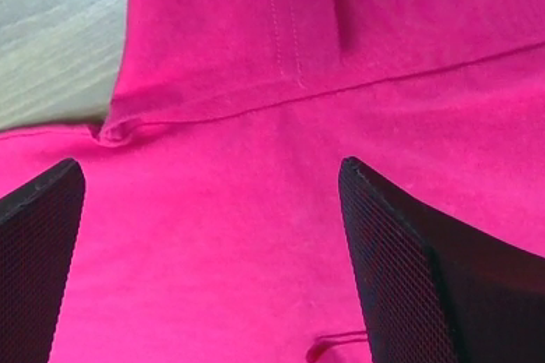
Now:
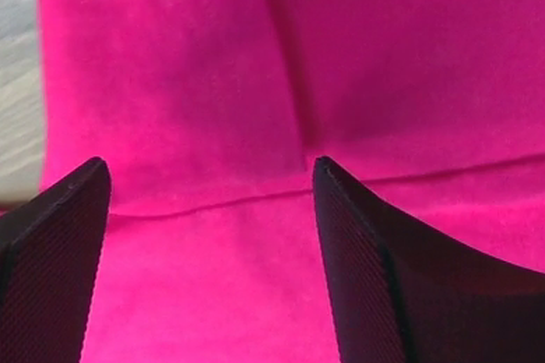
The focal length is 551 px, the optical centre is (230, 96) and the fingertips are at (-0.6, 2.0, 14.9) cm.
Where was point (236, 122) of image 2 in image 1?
[286, 27]
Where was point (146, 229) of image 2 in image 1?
[201, 133]
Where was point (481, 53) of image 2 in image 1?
out of view
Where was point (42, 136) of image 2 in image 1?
[118, 51]
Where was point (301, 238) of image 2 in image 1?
[332, 137]
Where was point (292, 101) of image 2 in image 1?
[333, 7]
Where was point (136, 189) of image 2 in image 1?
[196, 91]
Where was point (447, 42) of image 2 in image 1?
out of view
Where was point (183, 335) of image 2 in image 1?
[221, 246]
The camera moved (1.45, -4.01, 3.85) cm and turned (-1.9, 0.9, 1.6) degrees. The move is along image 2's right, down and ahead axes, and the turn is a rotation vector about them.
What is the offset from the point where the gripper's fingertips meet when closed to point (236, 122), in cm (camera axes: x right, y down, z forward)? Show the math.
Match in image 1: (286, 27)
Lens distortion: small
Without the rotation = (286, 27) rotated by (1.9, -0.9, -1.6) degrees = (275, 7)
Disparity in y = 7 - 122 = -115 px
Pixels from centre = 7 - 96 = -89 px
Depth = (focal length * move down - pixels from centre * move ahead) / disparity = (551 * (-4.01) - (-89) * 3.85) / (-115) = (-2209.51 - (-342.65)) / (-115) = -1866.86 / (-115) = 16.2 cm
Right of the camera = (x - centre x) * depth / focal length = (236 - 230) * 16.2 / 551 = 0.2 cm
Down from the camera = (y - centre y) * depth / focal length = (122 - 96) * 16.2 / 551 = 0.8 cm
Offset = (right, down, depth) - fingertips = (0.2, 0.8, 16.2) - (-0.6, 2.0, 14.9) = (0.8, -1.2, 1.3) cm
Between the fingers? no
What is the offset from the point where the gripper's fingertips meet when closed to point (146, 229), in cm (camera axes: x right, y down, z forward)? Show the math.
Match in image 1: (201, 133)
Lens distortion: small
Without the rotation = (201, 133) rotated by (1.9, -0.9, -1.6) degrees = (193, 116)
Disparity in y = 116 - 229 = -113 px
Pixels from centre = 116 - 96 = 20 px
Depth = (focal length * move down - pixels from centre * move ahead) / disparity = (551 * (-4.01) - 20 * 3.85) / (-113) = (-2209.51 - 77) / (-113) = -2286.51 / (-113) = 20.2 cm
Right of the camera = (x - centre x) * depth / focal length = (146 - 230) * 20.2 / 551 = -3.1 cm
Down from the camera = (y - centre y) * depth / focal length = (229 - 96) * 20.2 / 551 = 4.9 cm
Offset = (right, down, depth) - fingertips = (-3.1, 4.9, 20.2) - (-0.6, 2.0, 14.9) = (-2.5, 2.9, 5.3) cm
Between the fingers? no
